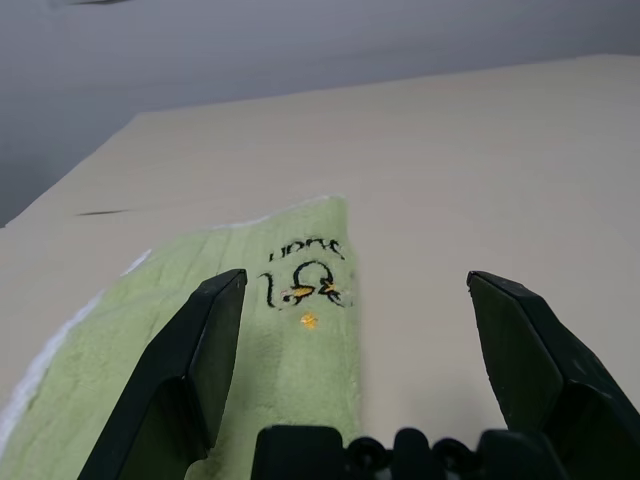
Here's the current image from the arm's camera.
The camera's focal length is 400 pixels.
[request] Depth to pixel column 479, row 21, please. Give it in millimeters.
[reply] Roughly 803 millimeters
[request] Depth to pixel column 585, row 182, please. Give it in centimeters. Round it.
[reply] Roughly 34 centimeters
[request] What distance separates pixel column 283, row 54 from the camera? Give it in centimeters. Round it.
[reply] Roughly 84 centimeters
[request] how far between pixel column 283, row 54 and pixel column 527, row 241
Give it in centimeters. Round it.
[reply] Roughly 74 centimeters
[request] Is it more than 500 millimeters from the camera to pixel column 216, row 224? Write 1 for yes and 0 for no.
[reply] 0
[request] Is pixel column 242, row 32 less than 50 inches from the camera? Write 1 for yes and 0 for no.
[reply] 1
